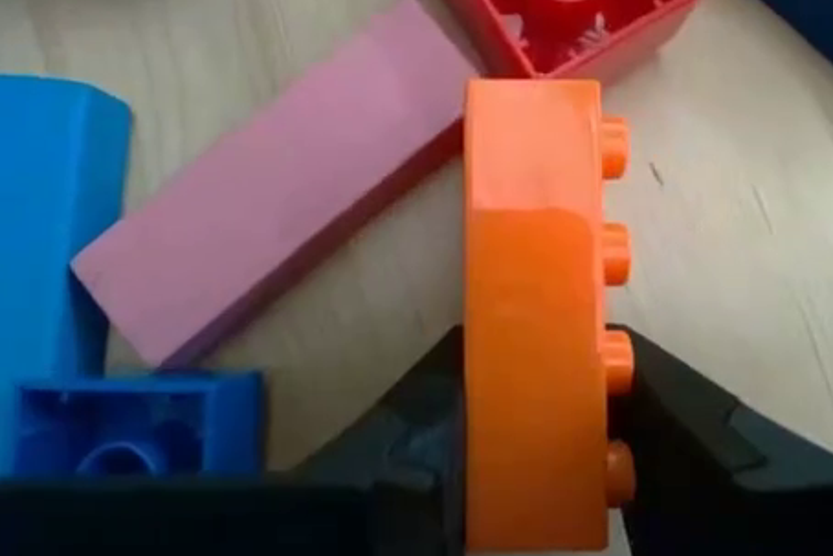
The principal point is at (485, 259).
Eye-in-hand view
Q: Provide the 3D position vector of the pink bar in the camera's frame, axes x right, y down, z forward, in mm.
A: -37, -8, 99
